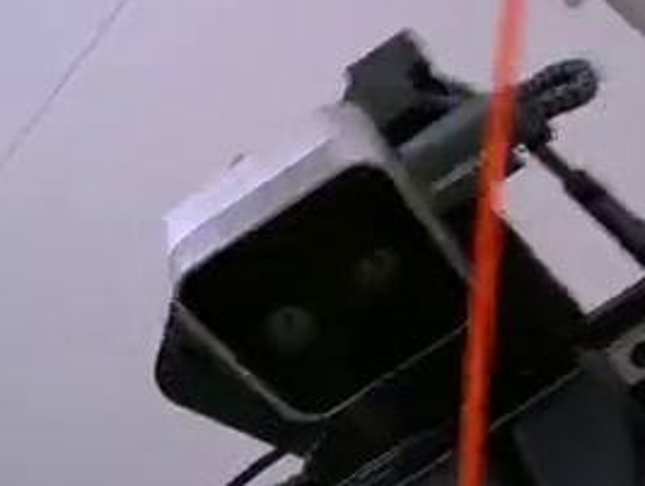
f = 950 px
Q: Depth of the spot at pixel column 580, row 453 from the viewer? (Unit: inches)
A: 6.1
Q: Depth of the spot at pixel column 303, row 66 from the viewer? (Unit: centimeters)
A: 86.5
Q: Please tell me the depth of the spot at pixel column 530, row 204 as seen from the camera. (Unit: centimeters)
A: 88.1
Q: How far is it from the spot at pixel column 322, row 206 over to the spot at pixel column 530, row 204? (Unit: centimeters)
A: 75.2
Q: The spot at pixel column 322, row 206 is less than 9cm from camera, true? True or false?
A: false
